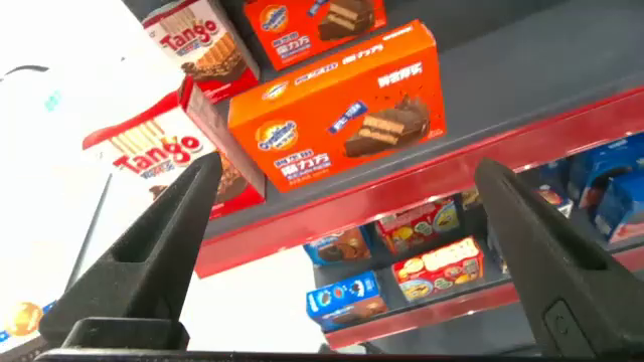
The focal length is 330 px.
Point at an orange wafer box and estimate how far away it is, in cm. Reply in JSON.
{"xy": [349, 110], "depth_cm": 29.3}
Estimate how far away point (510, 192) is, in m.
0.101
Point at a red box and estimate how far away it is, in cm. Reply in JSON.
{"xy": [448, 266], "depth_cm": 58.8}
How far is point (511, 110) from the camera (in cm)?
32.6
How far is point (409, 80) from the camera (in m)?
0.278
